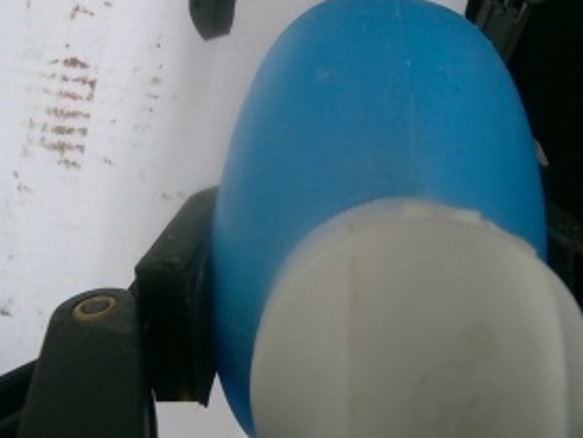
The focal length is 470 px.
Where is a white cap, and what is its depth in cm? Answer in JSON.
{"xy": [423, 345], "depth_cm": 5.5}
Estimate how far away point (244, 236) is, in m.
0.077
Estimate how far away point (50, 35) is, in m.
0.302
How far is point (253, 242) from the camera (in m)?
0.076
